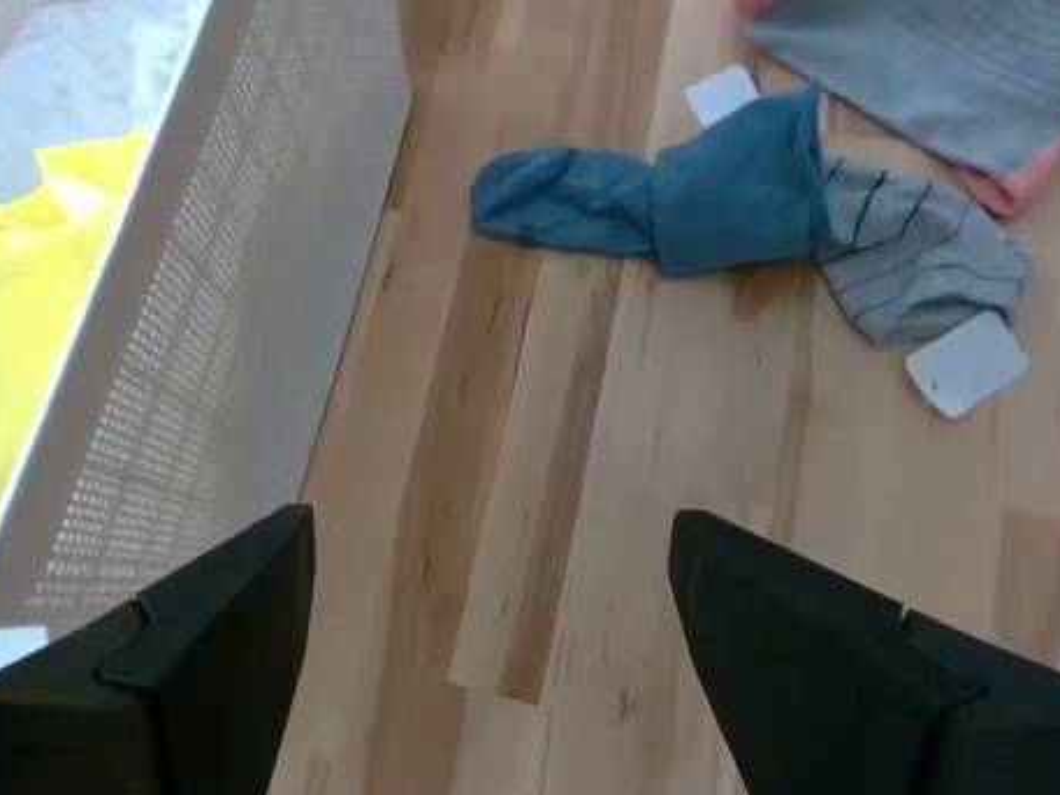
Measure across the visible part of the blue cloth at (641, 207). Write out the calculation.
Actual size ≈ 16.3 cm
Edges: (498, 238), (822, 168)
Size in the image = √((822 − 498)² + (238 − 168)²) = 331 px
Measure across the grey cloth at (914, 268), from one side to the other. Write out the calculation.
Actual size ≈ 8.0 cm
Edges: (894, 341), (938, 187)
Size in the image = √((938 − 894)² + (341 − 187)²) = 160 px
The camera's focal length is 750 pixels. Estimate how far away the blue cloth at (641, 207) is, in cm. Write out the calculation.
Distance = focal length × actual size ÷ size in the image = 750 × 16.3 ÷ 331 = 36.9 cm
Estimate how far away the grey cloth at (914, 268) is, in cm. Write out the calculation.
Distance = focal length × actual size ÷ size in the image = 750 × 8.0 ÷ 160 = 37.5 cm
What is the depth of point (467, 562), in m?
0.371
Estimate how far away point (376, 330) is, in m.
0.420
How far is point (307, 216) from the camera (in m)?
0.331
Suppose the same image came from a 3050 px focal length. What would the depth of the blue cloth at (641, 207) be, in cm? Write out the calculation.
Distance = focal length × actual size ÷ size in the image = 3050 × 16.3 ÷ 331 = 150.2 cm
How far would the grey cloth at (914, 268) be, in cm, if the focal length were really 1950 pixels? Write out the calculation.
Distance = focal length × actual size ÷ size in the image = 1950 × 8.0 ÷ 160 = 97.5 cm
